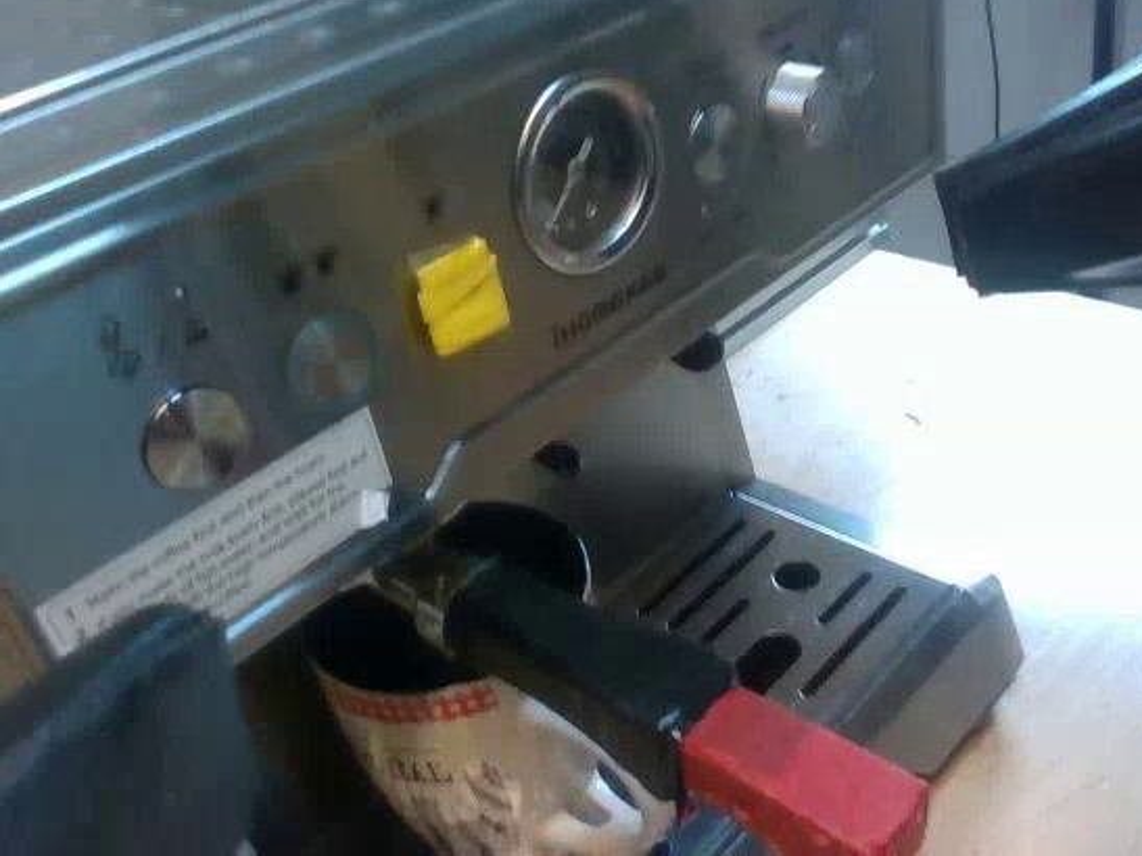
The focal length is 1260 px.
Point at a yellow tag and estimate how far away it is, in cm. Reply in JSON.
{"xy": [460, 291], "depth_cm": 25.4}
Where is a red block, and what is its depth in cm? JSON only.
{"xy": [804, 794], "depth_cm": 24.2}
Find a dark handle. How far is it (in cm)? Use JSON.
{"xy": [562, 648], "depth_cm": 27.7}
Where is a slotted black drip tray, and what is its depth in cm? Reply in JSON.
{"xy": [836, 614], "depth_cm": 47.6}
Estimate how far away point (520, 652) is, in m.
0.281
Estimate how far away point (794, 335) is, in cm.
76.3
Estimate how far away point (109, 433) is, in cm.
20.8
